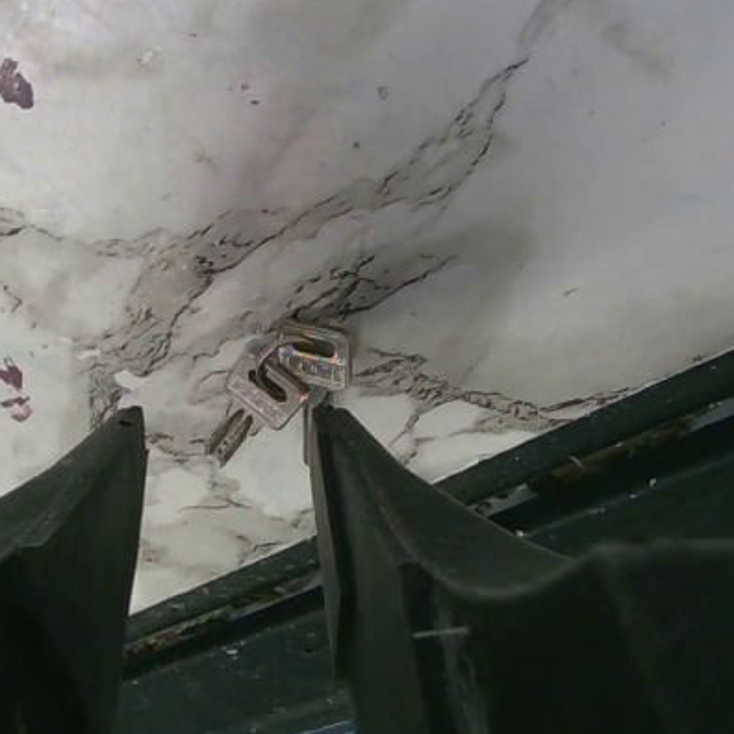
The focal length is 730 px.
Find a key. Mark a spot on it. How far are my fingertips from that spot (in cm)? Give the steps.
Where the fingertips would meet: pixel (232, 428), depth ≈ 14.9 cm
Key: pixel (316, 354), depth ≈ 16.9 cm
Forward = object depth - fingertip depth = 16.9 - 14.9 = 2.0 cm
Right of the fingertips ≈ 1.8 cm
Down from the fingertips ≈ -1.4 cm
Total distance = sqrt(forward^2 + right^2 + down^2) = sqrt(2.0^2 + 1.8^2 + (-1.4)^2) = 3.0 cm
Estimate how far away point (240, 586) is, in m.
0.234
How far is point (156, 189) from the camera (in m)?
0.155
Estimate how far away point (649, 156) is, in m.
0.136
